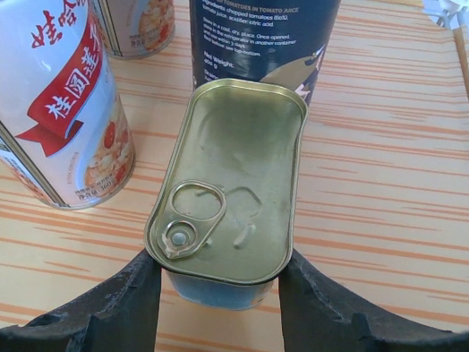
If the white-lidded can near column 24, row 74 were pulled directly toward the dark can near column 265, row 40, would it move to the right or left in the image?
Right.
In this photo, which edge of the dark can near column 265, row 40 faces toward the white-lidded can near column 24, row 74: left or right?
Left.
